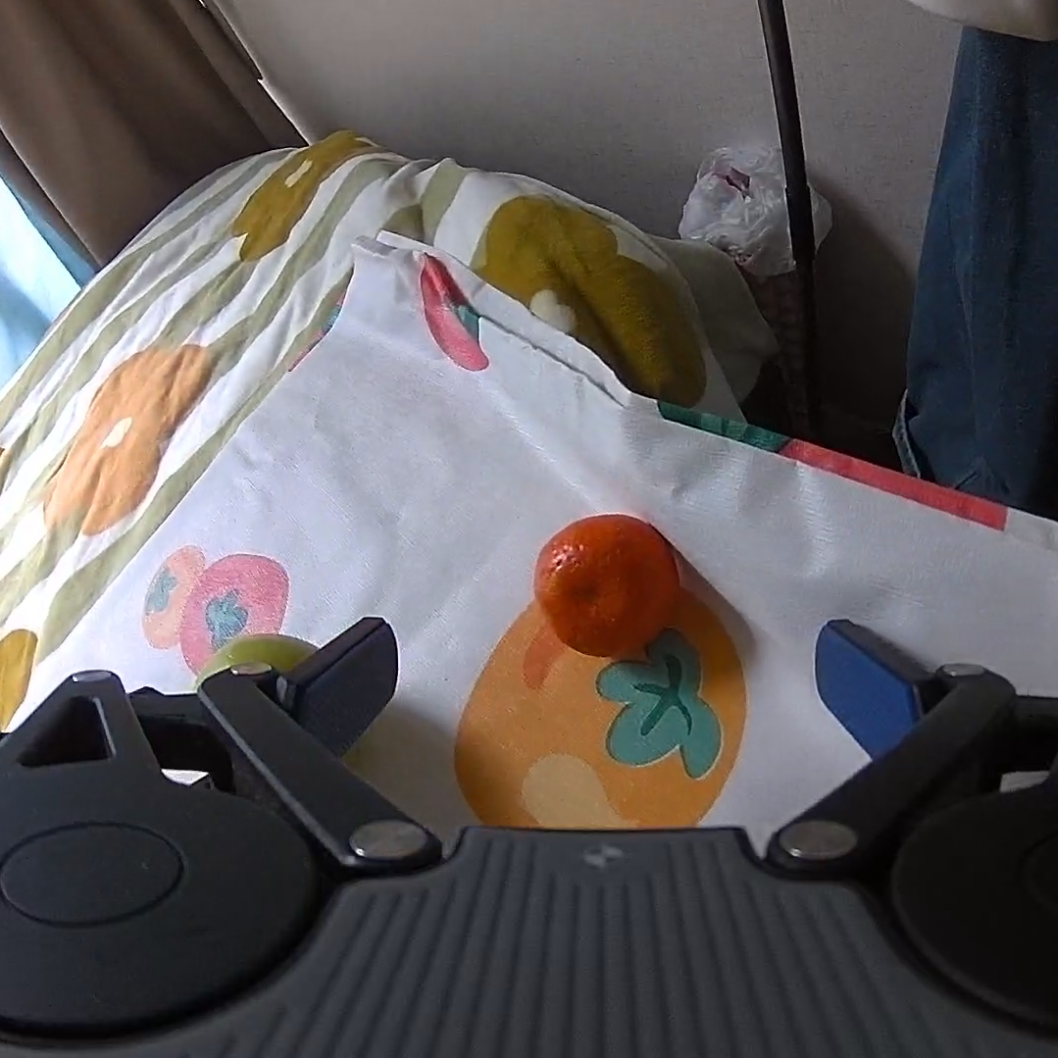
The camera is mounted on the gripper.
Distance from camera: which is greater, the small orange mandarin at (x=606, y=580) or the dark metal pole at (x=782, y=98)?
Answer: The dark metal pole.
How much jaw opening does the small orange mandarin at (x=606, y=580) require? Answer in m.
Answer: Around 0.038 m.
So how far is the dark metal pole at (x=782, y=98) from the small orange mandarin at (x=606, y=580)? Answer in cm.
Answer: Around 38.5 cm.
